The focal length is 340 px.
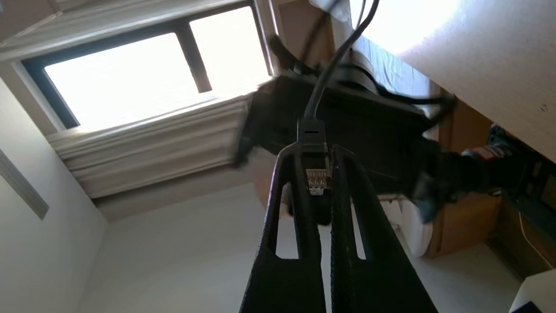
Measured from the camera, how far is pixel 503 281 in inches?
64.53

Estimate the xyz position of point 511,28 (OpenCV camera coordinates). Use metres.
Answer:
(0.327, -0.179, 0.469)

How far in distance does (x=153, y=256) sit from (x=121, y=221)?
1.927 feet

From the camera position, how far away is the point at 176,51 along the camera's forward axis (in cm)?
236.9

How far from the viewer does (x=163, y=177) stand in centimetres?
267.4

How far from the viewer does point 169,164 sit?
262.3cm

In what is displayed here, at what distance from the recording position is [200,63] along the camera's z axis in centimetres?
243.1

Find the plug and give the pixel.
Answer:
(316, 179)

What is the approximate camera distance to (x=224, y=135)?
2.56 metres

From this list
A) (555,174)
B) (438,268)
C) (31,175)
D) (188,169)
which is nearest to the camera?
(555,174)

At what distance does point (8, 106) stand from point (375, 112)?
262.3 cm

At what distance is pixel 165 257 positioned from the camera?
2324 mm

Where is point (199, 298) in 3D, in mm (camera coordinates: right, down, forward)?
(-462, 830, 1986)

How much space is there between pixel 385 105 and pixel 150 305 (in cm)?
218.6

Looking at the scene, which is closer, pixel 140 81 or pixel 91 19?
pixel 91 19

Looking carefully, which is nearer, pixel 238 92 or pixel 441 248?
pixel 441 248

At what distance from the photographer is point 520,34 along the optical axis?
457 mm

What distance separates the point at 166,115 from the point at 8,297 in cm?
135.2
